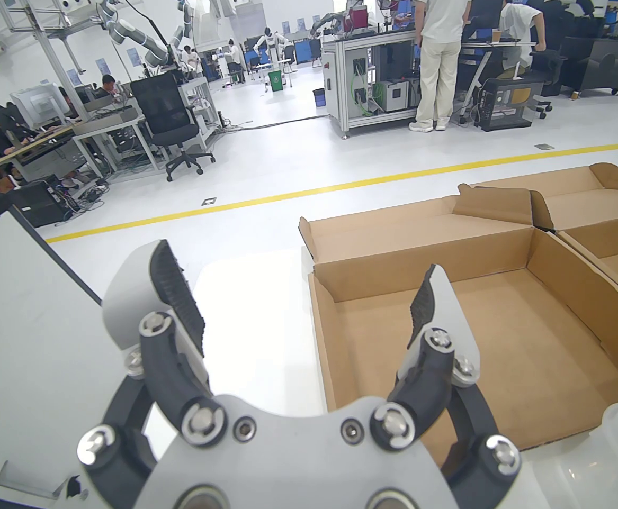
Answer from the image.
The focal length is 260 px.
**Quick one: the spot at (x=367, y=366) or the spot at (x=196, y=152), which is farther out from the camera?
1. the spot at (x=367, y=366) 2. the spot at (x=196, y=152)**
2

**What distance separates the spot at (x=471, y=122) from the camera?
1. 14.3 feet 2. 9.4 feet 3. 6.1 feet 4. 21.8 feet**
2

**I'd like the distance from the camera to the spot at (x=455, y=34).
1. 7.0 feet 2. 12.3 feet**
1

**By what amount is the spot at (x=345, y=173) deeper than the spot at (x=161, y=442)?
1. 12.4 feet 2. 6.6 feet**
2

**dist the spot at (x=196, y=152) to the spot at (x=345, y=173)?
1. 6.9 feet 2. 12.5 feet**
1

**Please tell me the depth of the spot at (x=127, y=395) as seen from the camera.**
0.2 feet

